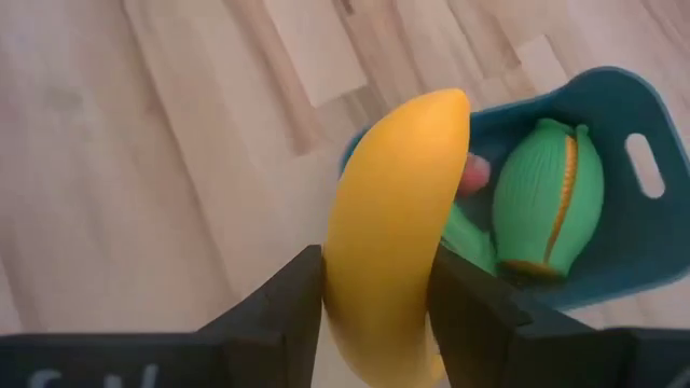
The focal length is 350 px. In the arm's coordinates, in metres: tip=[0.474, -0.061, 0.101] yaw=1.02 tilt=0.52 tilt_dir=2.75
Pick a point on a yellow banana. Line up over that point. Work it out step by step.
Yellow banana: at (394, 194)
Spot straight below the gripper: (375, 255)
Error right in the image ~ 0.005 m
Error up in the image ~ 0.015 m
Image right, in the arm's axes = (cos(yaw), sin(yaw)) = (cos(1.02), sin(1.02)) = (0.523, 0.852)
Image up, in the arm's axes = (-sin(yaw), cos(yaw)) = (-0.852, 0.523)
Move = error right * image right + error up * image up = 0.005 * (0.523, 0.852) + 0.015 * (-0.852, 0.523) = (-0.010, 0.012) m
New position = tip + move = (0.474, -0.061) + (-0.010, 0.012) = (0.464, -0.049) m
Length of the move = sqrt((-0.010)**2 + 0.012**2) = 0.016 m
Already lined up (within 0.02 m)? 0.016 < 0.02, so yes
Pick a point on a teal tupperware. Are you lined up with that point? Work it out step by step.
Teal tupperware: at (636, 129)
Spot straight below the gripper: (375, 255)
Error right in the image ~ 0.135 m
Error up in the image ~ 0.064 m
Image right, in the arm's axes = (cos(yaw), sin(yaw)) = (cos(1.02), sin(1.02)) = (0.523, 0.852)
Image up, in the arm's axes = (-sin(yaw), cos(yaw)) = (-0.852, 0.523)
Move = error right * image right + error up * image up = 0.135 * (0.523, 0.852) + 0.064 * (-0.852, 0.523) = (0.016, 0.148) m
New position = tip + move = (0.474, -0.061) + (0.016, 0.148) = (0.490, 0.087) m
Length of the move = sqrt(0.016**2 + 0.148**2) = 0.149 m
Lined up (within 0.02 m)? 0.149 >= 0.02, so no
